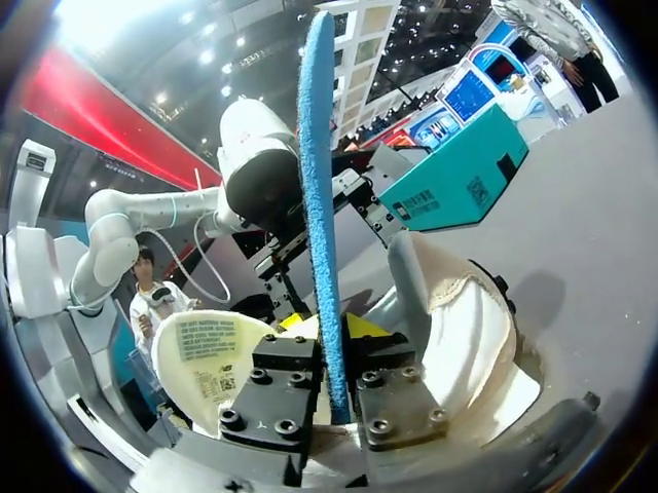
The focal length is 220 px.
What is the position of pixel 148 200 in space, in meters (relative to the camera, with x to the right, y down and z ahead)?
(-0.477, -0.093, 0.407)

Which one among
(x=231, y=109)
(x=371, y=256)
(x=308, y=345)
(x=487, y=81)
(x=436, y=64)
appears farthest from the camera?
(x=436, y=64)

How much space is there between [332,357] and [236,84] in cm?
617.1

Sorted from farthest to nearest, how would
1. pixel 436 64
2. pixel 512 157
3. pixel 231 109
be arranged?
pixel 436 64 > pixel 512 157 > pixel 231 109

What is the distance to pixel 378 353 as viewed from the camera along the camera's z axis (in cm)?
7.2

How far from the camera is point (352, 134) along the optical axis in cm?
738.7

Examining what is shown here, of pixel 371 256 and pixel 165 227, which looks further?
pixel 371 256

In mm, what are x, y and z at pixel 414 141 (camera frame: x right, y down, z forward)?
(2808, -3317, 6703)

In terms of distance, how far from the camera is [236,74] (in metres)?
3.90

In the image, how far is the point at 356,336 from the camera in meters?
0.09

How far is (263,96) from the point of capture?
4.96m

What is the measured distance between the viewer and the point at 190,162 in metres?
4.87

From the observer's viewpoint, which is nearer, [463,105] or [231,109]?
[231,109]

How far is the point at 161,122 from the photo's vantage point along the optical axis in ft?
11.71

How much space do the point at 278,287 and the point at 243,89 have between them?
6.18 metres

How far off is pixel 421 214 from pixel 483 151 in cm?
21.2

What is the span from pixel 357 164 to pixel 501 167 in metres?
2.53

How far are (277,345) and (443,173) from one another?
1.154 feet

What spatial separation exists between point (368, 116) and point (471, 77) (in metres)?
4.10

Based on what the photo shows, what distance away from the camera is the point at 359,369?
0.233 feet

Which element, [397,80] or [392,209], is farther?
[397,80]

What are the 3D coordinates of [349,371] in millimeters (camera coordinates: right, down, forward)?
(6, 53, 75)

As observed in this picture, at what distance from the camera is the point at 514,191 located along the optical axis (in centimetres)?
27.7
